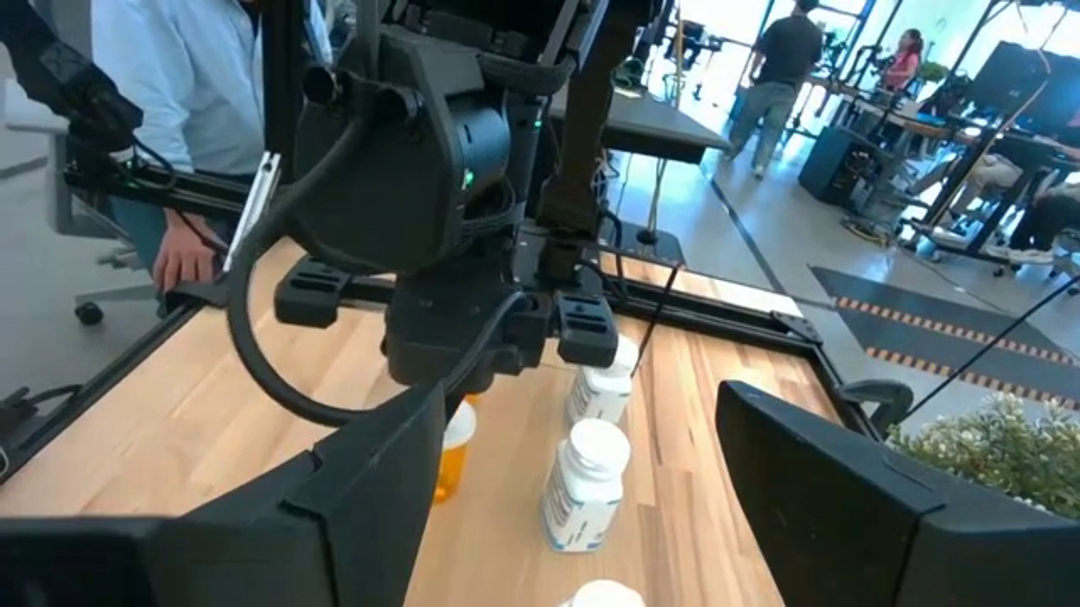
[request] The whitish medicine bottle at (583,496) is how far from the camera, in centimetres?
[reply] 34.2 cm
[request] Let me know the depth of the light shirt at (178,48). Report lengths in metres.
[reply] 0.756 m
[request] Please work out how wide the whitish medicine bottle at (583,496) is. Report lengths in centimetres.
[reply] 4.9 cm
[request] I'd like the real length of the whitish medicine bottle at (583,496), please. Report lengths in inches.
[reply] 3.7 in
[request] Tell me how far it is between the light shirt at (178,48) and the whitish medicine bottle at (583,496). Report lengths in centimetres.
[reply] 83.3 cm
